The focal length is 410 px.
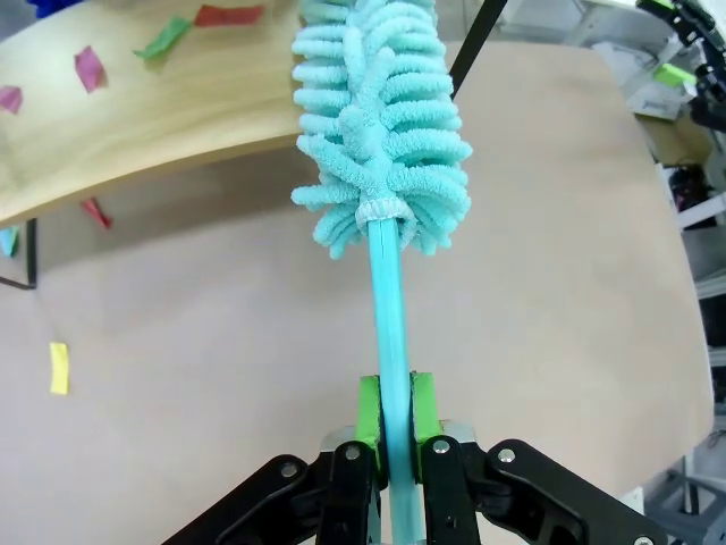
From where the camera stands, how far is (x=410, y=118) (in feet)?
0.402

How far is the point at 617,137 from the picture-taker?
1.560ft

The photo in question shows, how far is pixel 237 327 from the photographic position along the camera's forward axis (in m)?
0.365

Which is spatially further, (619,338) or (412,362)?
(619,338)

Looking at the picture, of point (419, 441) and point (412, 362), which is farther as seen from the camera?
point (412, 362)

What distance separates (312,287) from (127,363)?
196 millimetres

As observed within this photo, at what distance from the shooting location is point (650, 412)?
410 mm

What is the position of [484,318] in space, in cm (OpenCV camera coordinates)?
(11.8, 3.8, 39.9)

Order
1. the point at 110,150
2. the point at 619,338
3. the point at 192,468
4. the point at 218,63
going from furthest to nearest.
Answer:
1. the point at 619,338
2. the point at 192,468
3. the point at 218,63
4. the point at 110,150

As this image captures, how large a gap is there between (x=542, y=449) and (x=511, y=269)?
19.4 centimetres

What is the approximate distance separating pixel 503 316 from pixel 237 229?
0.277m

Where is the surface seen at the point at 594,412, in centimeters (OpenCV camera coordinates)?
(25.7, 14.9, 39.9)

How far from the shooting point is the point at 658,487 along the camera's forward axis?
51.64 inches

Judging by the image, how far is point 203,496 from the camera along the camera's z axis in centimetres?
33.1

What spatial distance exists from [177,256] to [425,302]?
0.803 feet

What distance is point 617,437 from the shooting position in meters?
0.398

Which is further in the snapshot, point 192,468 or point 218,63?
point 192,468

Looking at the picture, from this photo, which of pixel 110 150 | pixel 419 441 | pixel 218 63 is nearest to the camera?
pixel 419 441

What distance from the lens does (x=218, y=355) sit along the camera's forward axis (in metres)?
0.358

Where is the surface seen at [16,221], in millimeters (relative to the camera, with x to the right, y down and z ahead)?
(-243, -40, 209)

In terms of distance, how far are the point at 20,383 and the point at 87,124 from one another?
298mm

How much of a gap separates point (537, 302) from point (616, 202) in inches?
7.45

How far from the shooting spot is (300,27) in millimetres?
252
